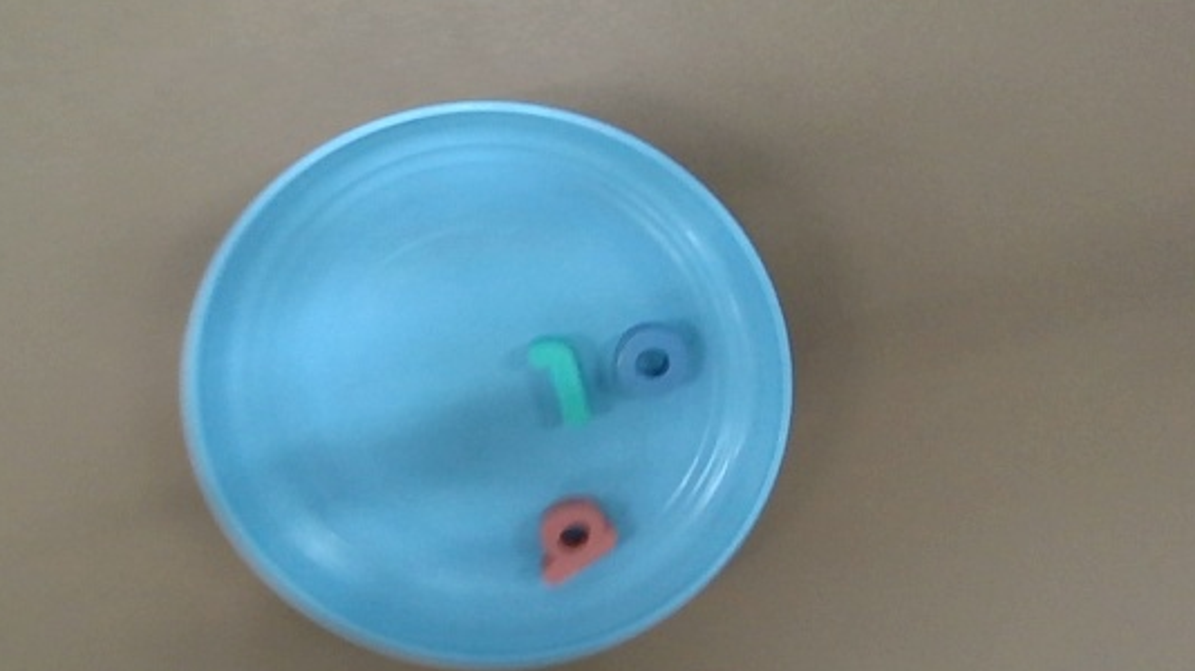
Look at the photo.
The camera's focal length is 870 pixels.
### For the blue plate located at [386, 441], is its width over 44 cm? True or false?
false

